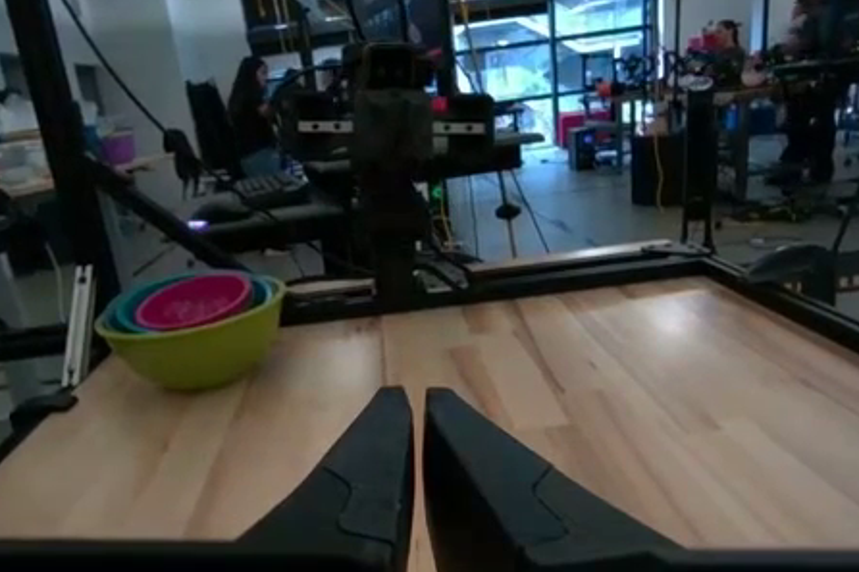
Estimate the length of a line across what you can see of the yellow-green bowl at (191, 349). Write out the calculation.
True size: about 15.4 cm
Edges: (117, 355), (278, 325)
Size in pixels = sqrt((278 - 117)^2 + (355 - 325)^2) = 164 px
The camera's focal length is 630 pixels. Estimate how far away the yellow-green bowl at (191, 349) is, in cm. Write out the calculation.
Distance from the camera = focal length * true size / size in pixels = 630 * 15.4 / 164 = 59.2 cm
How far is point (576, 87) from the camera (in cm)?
524.0
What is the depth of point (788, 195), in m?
4.395
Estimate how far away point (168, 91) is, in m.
5.219
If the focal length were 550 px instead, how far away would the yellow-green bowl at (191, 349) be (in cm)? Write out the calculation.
Distance from the camera = focal length * true size / size in pixels = 550 * 15.4 / 164 = 51.6 cm
